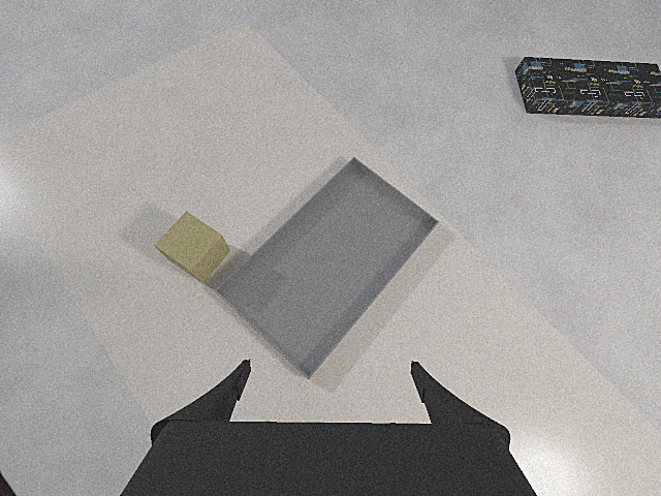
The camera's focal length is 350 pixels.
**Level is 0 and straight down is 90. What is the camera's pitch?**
68 deg.

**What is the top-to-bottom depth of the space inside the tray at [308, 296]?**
0.4 inches.

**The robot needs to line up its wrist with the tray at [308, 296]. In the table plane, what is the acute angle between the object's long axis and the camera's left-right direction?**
49 deg.

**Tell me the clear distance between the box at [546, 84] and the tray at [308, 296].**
7.6 inches.

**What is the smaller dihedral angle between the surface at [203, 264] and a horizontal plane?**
89 deg.

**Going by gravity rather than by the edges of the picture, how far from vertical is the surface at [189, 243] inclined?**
90 deg.

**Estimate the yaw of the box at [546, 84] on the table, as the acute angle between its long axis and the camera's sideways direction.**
2 deg.

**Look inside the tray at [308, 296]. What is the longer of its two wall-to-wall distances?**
7.0 inches.

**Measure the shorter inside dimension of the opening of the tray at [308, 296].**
4.0 inches.

